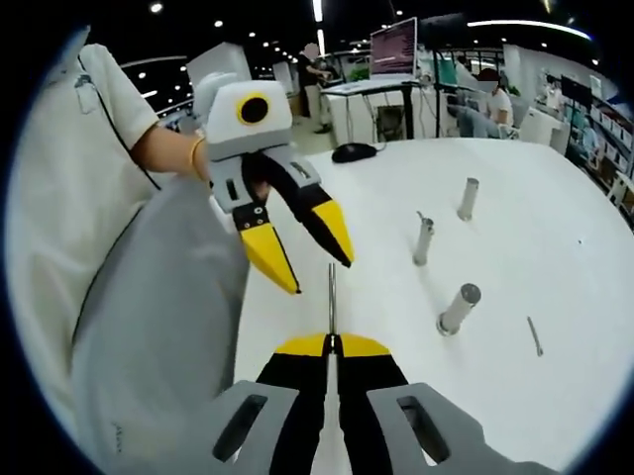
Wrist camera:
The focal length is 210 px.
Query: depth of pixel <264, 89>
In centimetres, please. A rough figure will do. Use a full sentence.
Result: Looking through the camera, pixel <264, 89> is about 12 centimetres away.
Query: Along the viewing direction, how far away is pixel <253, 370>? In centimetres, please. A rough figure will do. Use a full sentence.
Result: The estimated depth of pixel <253, 370> from the camera is 18 centimetres.
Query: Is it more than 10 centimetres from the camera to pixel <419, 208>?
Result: yes
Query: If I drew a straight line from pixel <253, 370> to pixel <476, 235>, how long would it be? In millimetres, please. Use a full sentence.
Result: Taking depth into account, pixel <253, 370> and pixel <476, 235> are 330 millimetres apart.
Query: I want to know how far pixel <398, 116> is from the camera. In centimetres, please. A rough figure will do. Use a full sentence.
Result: Pixel <398, 116> sits 205 centimetres from the camera.
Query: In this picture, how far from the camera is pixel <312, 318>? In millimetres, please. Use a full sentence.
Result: The range from the camera to pixel <312, 318> is 214 millimetres.
